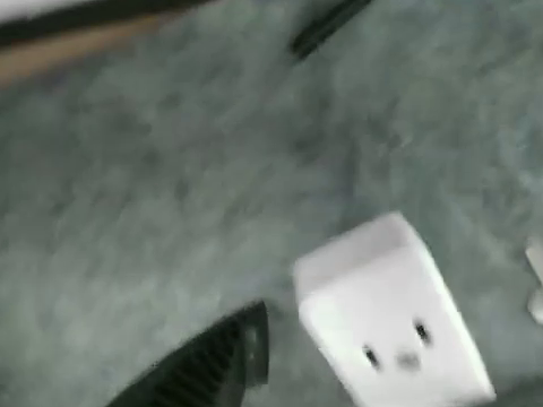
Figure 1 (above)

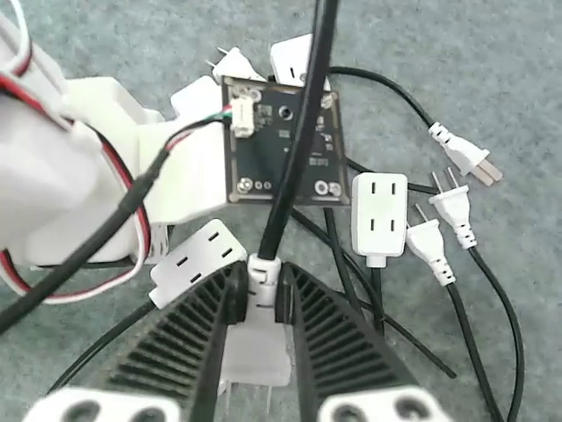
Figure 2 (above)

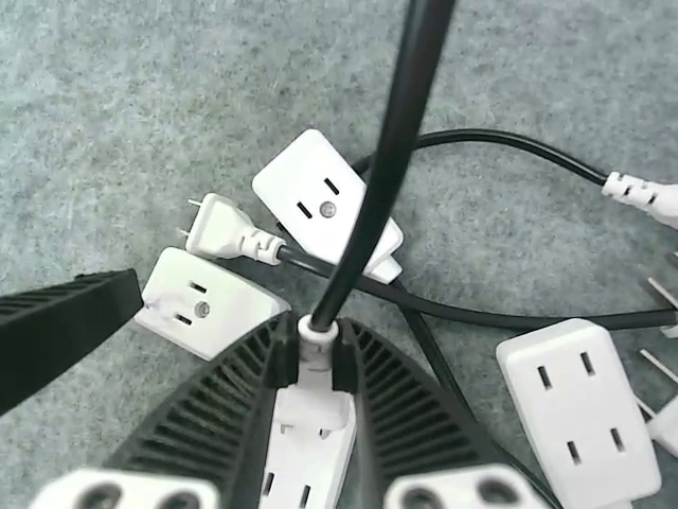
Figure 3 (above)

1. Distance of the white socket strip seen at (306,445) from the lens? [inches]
approx. 5.9 inches
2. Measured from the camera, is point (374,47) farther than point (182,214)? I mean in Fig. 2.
yes
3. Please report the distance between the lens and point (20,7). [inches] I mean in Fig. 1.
approx. 4.2 inches
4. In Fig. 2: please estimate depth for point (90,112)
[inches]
approx. 5.3 inches
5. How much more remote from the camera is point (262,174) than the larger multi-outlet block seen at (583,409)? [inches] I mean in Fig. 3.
approx. 1.1 inches
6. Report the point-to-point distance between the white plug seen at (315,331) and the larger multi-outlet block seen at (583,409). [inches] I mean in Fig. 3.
approx. 3.1 inches
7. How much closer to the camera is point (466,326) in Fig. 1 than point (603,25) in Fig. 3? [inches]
1.7 inches
